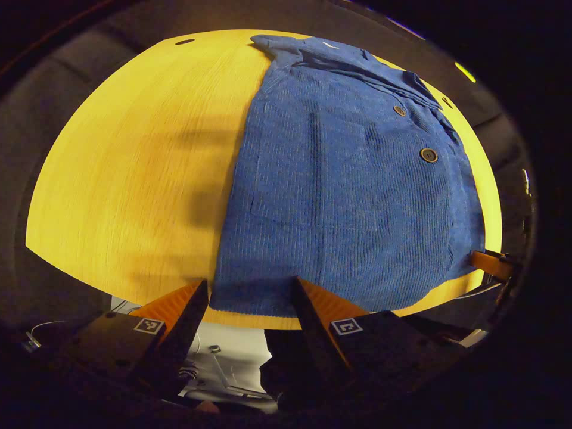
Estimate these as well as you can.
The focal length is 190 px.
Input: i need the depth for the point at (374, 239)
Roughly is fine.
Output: 15 centimetres
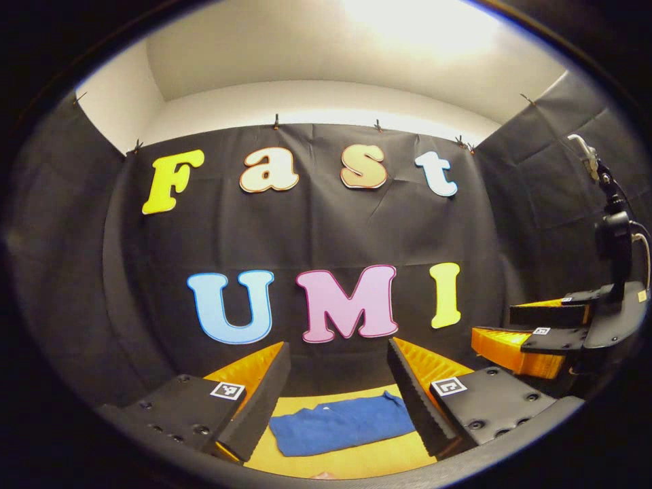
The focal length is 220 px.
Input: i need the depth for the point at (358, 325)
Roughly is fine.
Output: 74 centimetres
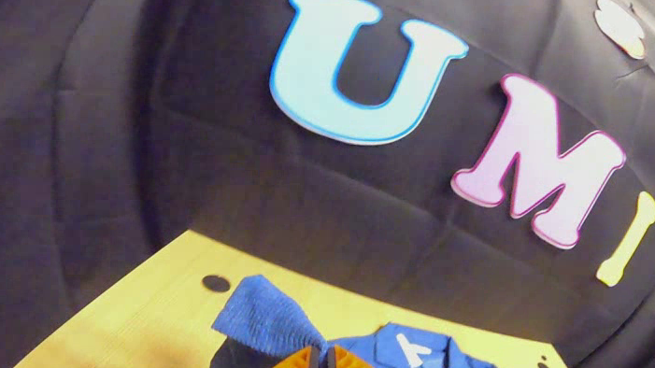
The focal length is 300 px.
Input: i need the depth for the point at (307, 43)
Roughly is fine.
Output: 48 centimetres
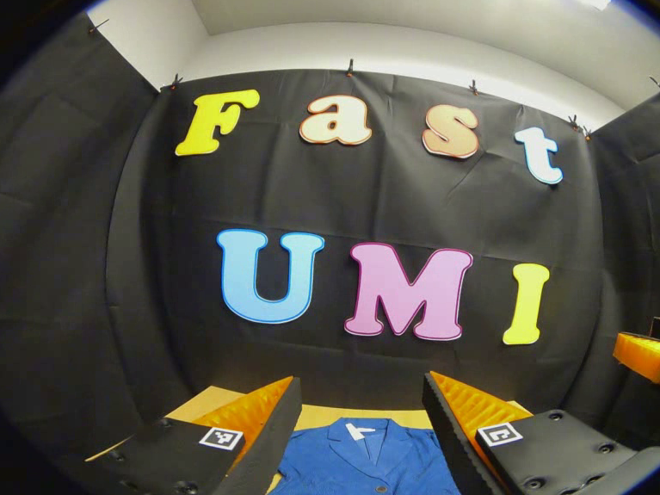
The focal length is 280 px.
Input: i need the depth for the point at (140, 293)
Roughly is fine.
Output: 83 centimetres
